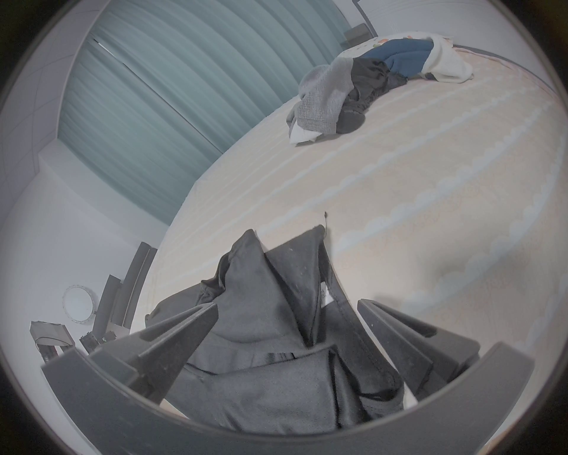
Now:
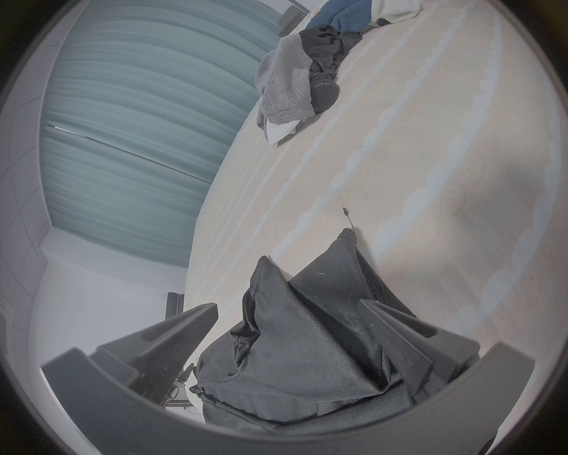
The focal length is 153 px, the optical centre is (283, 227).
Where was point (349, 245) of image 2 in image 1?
[317, 235]
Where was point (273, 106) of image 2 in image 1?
[305, 113]
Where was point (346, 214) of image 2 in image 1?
[325, 217]
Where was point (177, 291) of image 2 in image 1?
[150, 243]
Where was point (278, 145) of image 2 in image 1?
[296, 145]
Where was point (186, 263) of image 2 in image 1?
[170, 219]
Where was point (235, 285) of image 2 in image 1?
[216, 247]
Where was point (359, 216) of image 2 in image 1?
[334, 221]
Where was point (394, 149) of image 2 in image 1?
[378, 184]
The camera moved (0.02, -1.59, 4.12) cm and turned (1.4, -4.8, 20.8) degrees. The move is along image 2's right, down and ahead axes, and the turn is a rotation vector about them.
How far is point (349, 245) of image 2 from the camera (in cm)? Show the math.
Same point in image 1: (317, 235)
Lens distortion: small
Corrected for the turn = (317, 235) rotated by (-1.4, 4.8, -20.8) degrees = (332, 224)
Shift in y = 224 - 245 = -21 px
Pixels from centre = 224 - 227 = -3 px
Depth = (focal length * move down - pixels from centre * move ahead) / shift = (153 * (-1.59) - (-3) * 4.12) / (-21) = (-243.27 - (-12.36)) / (-21) = -230.91 / (-21) = 11.0 cm
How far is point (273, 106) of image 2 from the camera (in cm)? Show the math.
Same point in image 1: (305, 113)
Lens distortion: too large to triangulate
Depth by eye ~ 20.4 cm
